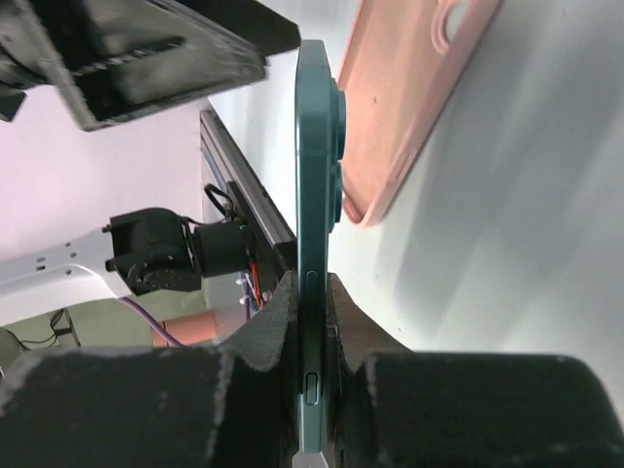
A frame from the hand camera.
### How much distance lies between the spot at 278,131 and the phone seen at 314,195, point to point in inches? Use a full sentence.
Taking depth into account, the spot at 278,131 and the phone seen at 314,195 are 11.0 in apart.

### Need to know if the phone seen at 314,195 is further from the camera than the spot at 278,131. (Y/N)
N

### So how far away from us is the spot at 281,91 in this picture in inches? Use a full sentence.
Looking through the camera, the spot at 281,91 is about 13.0 in away.

